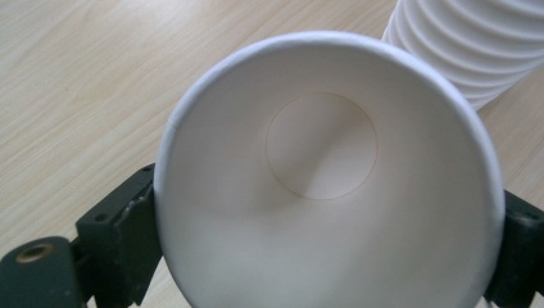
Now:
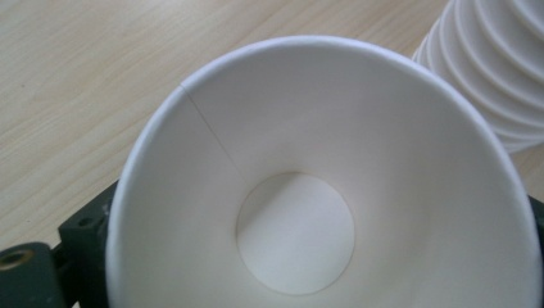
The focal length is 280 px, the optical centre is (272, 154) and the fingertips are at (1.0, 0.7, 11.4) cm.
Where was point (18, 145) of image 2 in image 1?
[67, 135]
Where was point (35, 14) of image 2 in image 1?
[72, 34]
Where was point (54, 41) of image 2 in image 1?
[89, 54]
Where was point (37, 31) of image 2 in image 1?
[75, 46]
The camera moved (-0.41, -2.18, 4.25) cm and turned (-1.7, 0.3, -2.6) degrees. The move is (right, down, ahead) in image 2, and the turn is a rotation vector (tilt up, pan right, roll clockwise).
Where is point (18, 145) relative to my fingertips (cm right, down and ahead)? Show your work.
Match in image 1: (67, 135)
Lens distortion: small
Corrected for the turn = (67, 135) rotated by (1.7, -0.3, 2.6) degrees = (65, 117)
Disparity in x = 65 - 18 = 47 px
Pixels from centre = 65 - 272 = -207 px
Depth = (focal length * move right - pixels from centre * move ahead) / disparity = (280 * (-0.41) - (-207) * 4.25) / 47 = (-114.8 - (-879.75)) / 47 = 764.95 / 47 = 16.3 cm
Right of the camera: about -15.0 cm
Down from the camera: about -0.5 cm
From the fingertips = (right, down, depth) - fingertips = (-15.0, -0.5, 16.3) - (1.0, 0.7, 11.4) = (-16.0, -1.2, 4.9) cm
If I closed now, would that point be between the fingertips? no
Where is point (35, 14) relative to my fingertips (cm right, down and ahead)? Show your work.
Match in image 1: (72, 34)
Lens distortion: small
Corrected for the turn = (72, 34) rotated by (1.7, -0.3, 2.6) degrees = (73, 14)
Disparity in x = 73 - 35 = 38 px
Pixels from centre = 73 - 272 = -199 px
Depth = (focal length * move right - pixels from centre * move ahead) / disparity = (280 * (-0.41) - (-199) * 4.25) / 38 = (-114.8 - (-845.75)) / 38 = 730.95 / 38 = 19.2 cm
Right of the camera: about -16.4 cm
Down from the camera: about -9.7 cm
From the fingertips = (right, down, depth) - fingertips = (-16.4, -9.7, 19.2) - (1.0, 0.7, 11.4) = (-17.4, -10.4, 7.8) cm
If I closed now, would that point be between the fingertips? no
